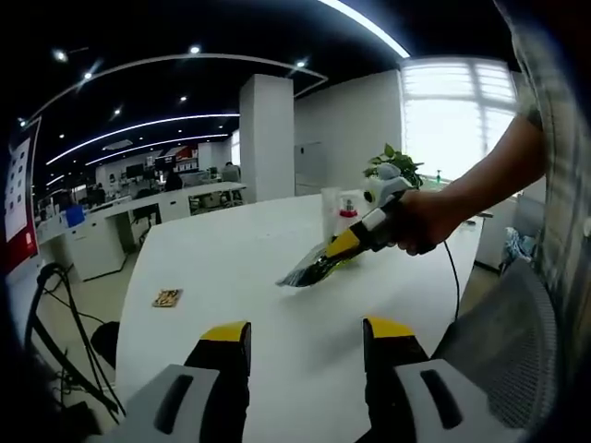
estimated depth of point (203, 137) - 4.952 metres
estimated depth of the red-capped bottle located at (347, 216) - 0.445 metres
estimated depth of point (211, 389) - 0.046 metres
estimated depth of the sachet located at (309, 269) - 0.260 metres
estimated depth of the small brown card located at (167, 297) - 0.331 metres
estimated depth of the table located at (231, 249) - 0.565 metres
